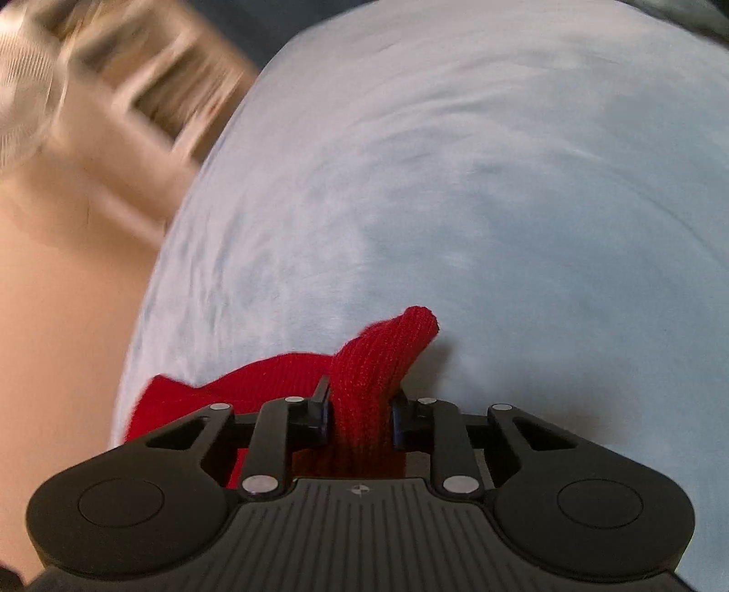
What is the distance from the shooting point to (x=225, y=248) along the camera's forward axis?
0.400 metres

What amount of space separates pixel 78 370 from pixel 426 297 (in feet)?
3.000

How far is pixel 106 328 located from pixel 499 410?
100.4 centimetres

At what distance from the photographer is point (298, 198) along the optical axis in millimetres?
367

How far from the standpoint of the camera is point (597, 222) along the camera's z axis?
0.183m

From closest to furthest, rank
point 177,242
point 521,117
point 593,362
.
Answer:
point 593,362 → point 521,117 → point 177,242

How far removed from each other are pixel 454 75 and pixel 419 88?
48 millimetres

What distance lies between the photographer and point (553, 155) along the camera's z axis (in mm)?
220

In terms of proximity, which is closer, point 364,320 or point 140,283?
point 364,320

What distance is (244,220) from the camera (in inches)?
16.10

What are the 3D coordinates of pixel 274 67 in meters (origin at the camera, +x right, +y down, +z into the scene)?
(-0.249, -0.691, 0.779)

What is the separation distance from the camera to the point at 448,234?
0.243 m

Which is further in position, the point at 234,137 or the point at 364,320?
the point at 234,137

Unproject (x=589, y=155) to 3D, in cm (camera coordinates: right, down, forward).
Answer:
(17.8, -11.8, 20.3)

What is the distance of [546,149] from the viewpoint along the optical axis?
22.6cm

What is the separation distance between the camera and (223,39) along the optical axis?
0.818m

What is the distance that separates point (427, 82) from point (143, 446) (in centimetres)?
45.2

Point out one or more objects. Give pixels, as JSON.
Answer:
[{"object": "red fabric", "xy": [378, 364]}]
